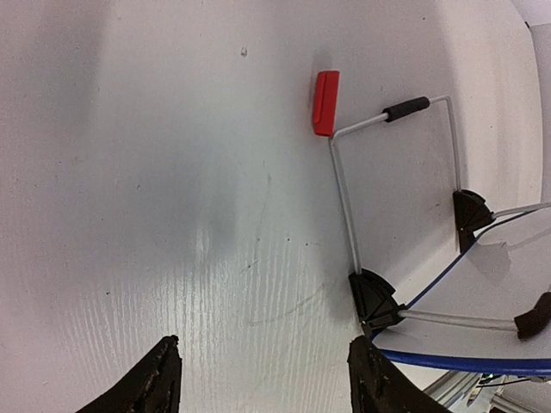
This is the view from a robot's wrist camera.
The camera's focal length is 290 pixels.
### Please give the horizontal and the vertical move that line up the jaws with the red cap at (325, 103).
Right 33 millimeters, then up 69 millimeters

